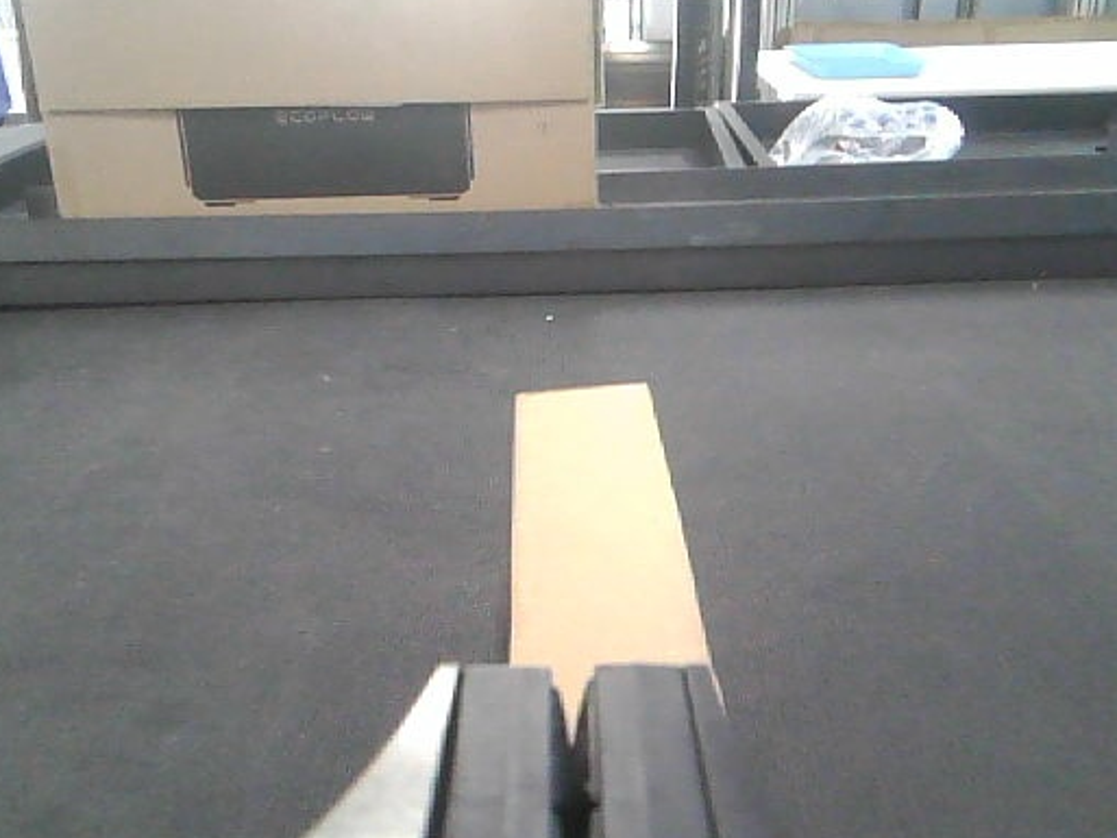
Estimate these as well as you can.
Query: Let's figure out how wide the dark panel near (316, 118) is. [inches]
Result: About 2.9 inches.
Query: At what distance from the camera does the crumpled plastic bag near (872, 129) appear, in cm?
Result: About 160.1 centimeters.
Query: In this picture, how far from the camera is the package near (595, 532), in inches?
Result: About 13.3 inches.
